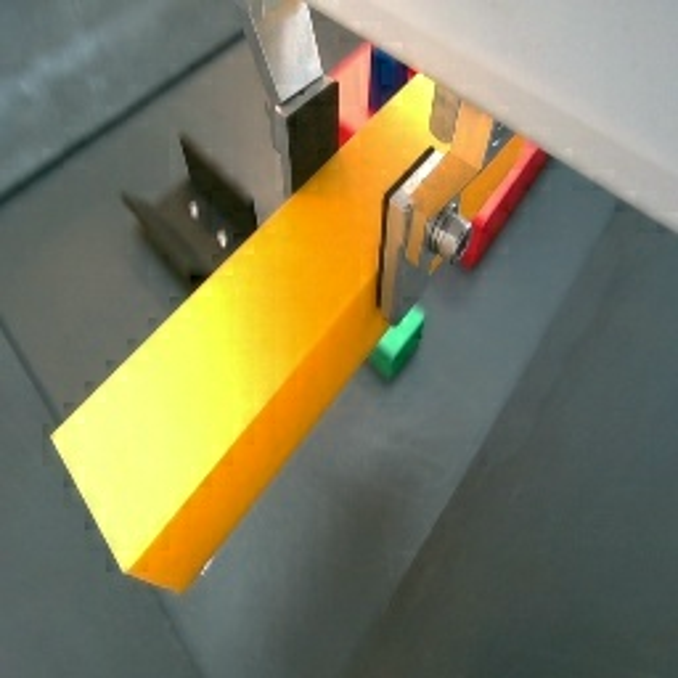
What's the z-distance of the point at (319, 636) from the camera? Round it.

29cm, roughly.

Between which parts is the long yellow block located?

Between the two gripper fingers

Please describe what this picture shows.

A robot gripper with metal fingers is positioned around a long yellow block above a grey surface, with a dark bracket and red, blue and green objects nearby.

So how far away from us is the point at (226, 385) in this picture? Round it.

About 13cm from the camera.

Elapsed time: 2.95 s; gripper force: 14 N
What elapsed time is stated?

The stated elapsed time is 2.95 s.

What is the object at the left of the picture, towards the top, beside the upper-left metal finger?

It is a dark, channel-shaped bracket with two small shiny spots that resemble screws or holes.

